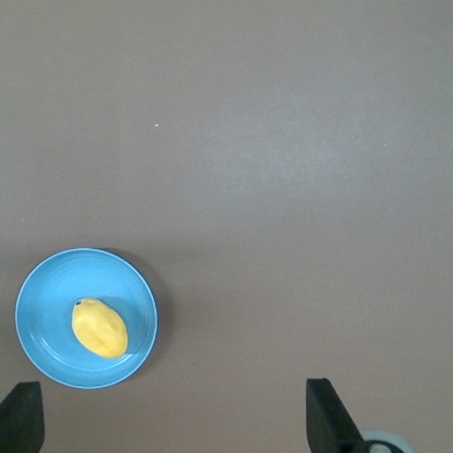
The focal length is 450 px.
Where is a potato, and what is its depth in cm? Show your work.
Pixel: (99, 328)
Opposite edges: (75, 304), (123, 352)
Apparent size = sqrt((123 - 75)**2 + (352 - 304)**2) = 68 px
Physical size ~ 9.0 cm
Distance from the camera = focal length * physical size / apparent size = 450 * 9.0 / 68 = 59.6 cm
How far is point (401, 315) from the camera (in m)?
0.620
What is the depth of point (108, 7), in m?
0.599
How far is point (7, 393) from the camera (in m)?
0.653
